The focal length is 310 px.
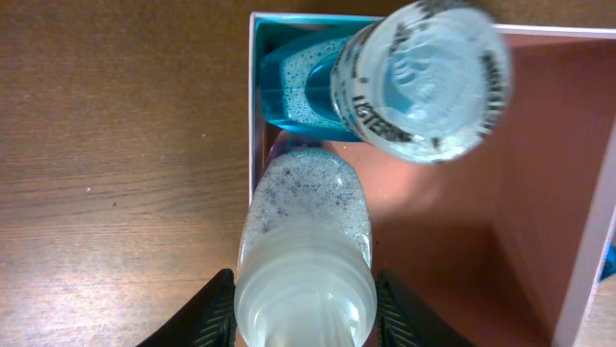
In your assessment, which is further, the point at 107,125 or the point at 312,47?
the point at 107,125

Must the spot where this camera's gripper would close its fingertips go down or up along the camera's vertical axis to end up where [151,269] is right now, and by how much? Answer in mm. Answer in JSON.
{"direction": "down", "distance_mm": 46}

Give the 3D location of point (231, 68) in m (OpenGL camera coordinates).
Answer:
(-0.055, 0.075, -0.223)

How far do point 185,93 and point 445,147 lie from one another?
0.207 meters

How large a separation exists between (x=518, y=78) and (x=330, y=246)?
0.227 m

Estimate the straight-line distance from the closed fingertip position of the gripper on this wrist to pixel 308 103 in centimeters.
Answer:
5.6

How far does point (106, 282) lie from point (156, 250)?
0.054 metres

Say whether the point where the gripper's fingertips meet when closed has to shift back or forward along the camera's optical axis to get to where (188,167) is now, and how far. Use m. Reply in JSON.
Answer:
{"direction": "forward", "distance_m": 0.144}

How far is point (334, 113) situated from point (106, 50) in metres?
0.202

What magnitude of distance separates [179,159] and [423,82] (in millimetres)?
215

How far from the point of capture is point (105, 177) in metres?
0.238

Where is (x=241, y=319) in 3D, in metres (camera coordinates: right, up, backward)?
(-0.018, -0.038, -0.082)

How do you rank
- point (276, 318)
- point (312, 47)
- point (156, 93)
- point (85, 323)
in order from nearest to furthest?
point (276, 318) < point (312, 47) < point (156, 93) < point (85, 323)

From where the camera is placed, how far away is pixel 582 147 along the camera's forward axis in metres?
0.179

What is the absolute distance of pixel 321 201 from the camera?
97 mm

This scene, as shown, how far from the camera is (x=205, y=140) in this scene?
0.235 m

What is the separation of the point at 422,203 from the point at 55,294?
316mm

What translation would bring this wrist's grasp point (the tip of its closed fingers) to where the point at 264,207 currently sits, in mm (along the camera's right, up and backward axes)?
(-13, 23, -2)

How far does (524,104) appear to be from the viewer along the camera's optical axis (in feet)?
0.743

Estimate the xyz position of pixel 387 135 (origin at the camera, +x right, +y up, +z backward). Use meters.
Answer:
(0.015, 0.008, -0.062)

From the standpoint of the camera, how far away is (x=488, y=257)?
10.51 inches

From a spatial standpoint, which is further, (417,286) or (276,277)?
(417,286)

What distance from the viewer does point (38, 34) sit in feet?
0.691

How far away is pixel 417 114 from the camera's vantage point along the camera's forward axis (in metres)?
0.060

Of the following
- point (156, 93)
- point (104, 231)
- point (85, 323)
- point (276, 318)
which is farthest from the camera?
point (85, 323)

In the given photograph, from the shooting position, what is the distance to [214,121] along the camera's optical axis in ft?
0.760

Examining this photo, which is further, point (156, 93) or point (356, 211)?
point (156, 93)
